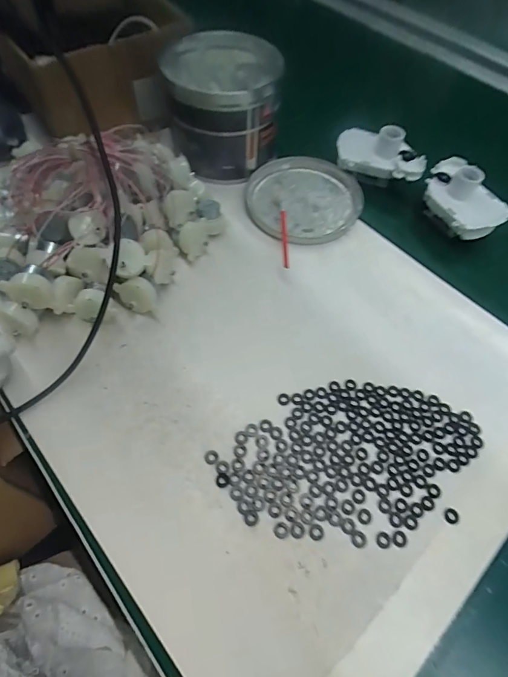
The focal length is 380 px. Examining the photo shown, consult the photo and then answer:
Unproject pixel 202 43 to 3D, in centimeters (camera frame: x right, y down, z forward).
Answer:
(-5.8, -33.0, 42.5)

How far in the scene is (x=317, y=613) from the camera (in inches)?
9.62

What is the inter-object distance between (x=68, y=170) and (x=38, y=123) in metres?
0.212

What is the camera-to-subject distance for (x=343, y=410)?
1.035 feet

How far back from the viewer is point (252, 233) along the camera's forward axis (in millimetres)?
409

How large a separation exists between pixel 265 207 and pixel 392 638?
394 mm

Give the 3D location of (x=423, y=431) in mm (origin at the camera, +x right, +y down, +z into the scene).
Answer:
(137, 76, 308)

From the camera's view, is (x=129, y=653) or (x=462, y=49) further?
(x=462, y=49)

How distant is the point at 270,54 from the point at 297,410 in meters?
0.387

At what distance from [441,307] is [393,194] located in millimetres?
180

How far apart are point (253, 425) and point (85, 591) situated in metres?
0.251

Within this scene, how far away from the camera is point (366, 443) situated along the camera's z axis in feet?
0.991

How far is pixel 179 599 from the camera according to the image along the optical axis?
0.245 metres

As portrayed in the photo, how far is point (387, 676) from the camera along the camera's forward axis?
0.756 feet

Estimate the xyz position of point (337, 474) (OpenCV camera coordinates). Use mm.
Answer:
(63, 104, 289)

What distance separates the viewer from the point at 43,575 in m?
0.376

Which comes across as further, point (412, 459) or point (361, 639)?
point (412, 459)

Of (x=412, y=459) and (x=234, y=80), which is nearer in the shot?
(x=412, y=459)

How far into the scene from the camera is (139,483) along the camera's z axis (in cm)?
28.0

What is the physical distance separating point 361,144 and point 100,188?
0.308m

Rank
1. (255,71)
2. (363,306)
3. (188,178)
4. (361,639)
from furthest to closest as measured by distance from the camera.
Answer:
(255,71) > (188,178) > (363,306) > (361,639)

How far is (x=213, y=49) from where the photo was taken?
430 mm

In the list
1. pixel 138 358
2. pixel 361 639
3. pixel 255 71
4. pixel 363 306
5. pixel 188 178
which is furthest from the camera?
pixel 255 71
